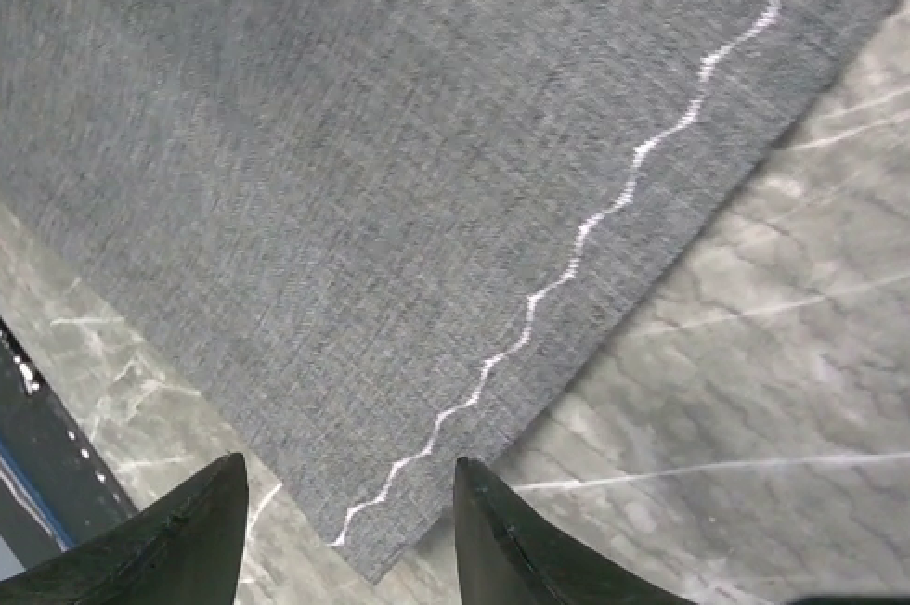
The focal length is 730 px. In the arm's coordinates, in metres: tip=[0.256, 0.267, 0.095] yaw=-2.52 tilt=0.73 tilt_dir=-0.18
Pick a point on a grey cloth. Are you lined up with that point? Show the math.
Grey cloth: at (377, 180)
Going straight down, the gripper lands at: (505, 360)
Offset right in the image ≈ -0.043 m
Offset up in the image ≈ 0.049 m
Image right, in the arm's axes = (cos(yaw), sin(yaw)) = (cos(-2.52), sin(-2.52)) = (-0.813, -0.582)
Image up, in the arm's axes = (-sin(yaw), cos(yaw)) = (0.582, -0.813)
Move = offset right · image right + offset up · image up = -0.043 · (-0.813, -0.582) + 0.049 · (0.582, -0.813) = (0.063, -0.015) m
New position = tip + move = (0.256, 0.267) + (0.063, -0.015) = (0.319, 0.252) m
Distance to move = √(0.063² + (-0.015)²) = 0.065 m
Lined up (within 0.02 m)? 0.065 ≥ 0.02, so no
